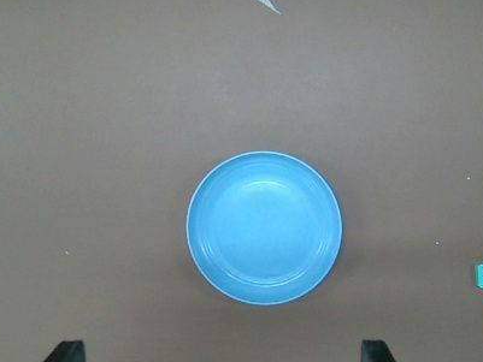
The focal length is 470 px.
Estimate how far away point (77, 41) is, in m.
0.621
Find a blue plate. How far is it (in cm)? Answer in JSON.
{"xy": [265, 218], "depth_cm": 61.0}
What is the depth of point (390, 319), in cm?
61.3
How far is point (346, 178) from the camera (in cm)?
60.9
